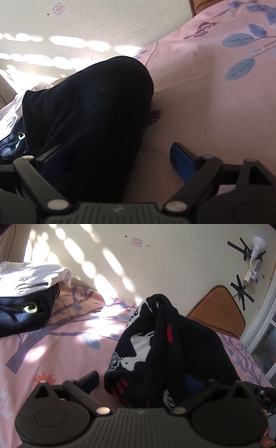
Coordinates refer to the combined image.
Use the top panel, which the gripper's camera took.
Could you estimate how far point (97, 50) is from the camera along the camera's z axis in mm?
487

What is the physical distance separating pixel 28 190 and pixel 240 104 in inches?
6.02

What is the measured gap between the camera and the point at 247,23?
0.708ft

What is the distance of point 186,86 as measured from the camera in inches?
8.47

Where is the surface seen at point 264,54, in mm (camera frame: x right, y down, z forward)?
(125, -54, 163)

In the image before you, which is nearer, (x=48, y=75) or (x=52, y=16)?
(x=52, y=16)

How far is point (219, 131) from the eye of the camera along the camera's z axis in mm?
145

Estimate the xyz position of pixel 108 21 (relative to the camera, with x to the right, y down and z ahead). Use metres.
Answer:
(-0.065, -0.209, 0.429)

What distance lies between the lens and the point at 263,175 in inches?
2.78

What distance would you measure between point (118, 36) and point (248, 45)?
32.5 centimetres

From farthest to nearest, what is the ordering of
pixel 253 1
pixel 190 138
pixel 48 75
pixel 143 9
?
1. pixel 48 75
2. pixel 143 9
3. pixel 253 1
4. pixel 190 138

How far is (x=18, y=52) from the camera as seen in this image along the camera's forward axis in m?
0.555

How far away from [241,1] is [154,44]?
211 millimetres

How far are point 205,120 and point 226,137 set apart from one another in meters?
0.029

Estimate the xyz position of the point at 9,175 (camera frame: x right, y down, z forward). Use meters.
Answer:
(-0.056, 0.029, 0.073)

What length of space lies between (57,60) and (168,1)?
35.5 cm

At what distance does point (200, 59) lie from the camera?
236mm

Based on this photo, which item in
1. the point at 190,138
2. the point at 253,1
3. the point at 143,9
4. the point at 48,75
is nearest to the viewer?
the point at 190,138

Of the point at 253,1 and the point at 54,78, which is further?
the point at 54,78

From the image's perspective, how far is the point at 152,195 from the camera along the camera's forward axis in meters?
0.136

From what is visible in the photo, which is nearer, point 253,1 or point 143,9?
point 253,1

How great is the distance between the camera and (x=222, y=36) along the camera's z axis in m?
0.239

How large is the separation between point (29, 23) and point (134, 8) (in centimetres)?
31.4
